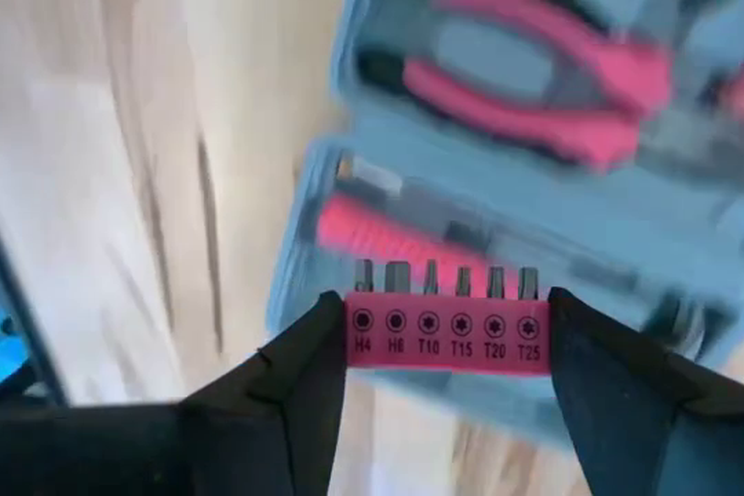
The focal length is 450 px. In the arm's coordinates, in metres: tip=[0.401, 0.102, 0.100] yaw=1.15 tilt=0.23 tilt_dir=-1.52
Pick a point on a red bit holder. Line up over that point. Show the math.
Red bit holder: pixel (447, 331)
Going straight down, the gripper lands at: (449, 325)
Offset right in the picture ~ 0.000 m
Offset up in the picture ~ 0.001 m
Picture right, in the arm's axes = (cos(yaw), sin(yaw)) = (cos(1.15), sin(1.15)) = (0.408, 0.913)
Picture up, in the arm's axes = (-sin(yaw), cos(yaw)) = (-0.913, 0.408)
Move = offset right * picture right + offset up * picture up = 0.000 * (0.408, 0.913) + 0.001 * (-0.913, 0.408) = (-0.001, 0.000) m
New position = tip + move = (0.401, 0.102) + (-0.001, 0.000) = (0.400, 0.102) m
Length of the move = sqrt((-0.001)**2 + 0.000**2) = 0.001 m
Lined up before the move (within 0.02 m)? 0.001 < 0.02, so yes
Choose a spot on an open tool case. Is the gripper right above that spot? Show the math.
Open tool case: pixel (520, 207)
Going straight down, the gripper lands at: (449, 325)
Offset right in the picture ~ 0.020 m
Offset up in the picture ~ -0.008 m (measured parallel to the ground, though from here the point appears above the landing spot)
Picture right, in the arm's axes = (cos(yaw), sin(yaw)) = (cos(1.15), sin(1.15)) = (0.408, 0.913)
Picture up, in the arm's axes = (-sin(yaw), cos(yaw)) = (-0.913, 0.408)
Move = offset right * picture right + offset up * picture up = 0.020 * (0.408, 0.913) + (-0.008) * (-0.913, 0.408) = (0.015, 0.015) m
New position = tip + move = (0.401, 0.102) + (0.015, 0.015) = (0.416, 0.117) m
Length of the move = sqrt(0.015**2 + 0.015**2) = 0.021 m
Lined up (within 0.02 m)? 0.021 >= 0.02, so no
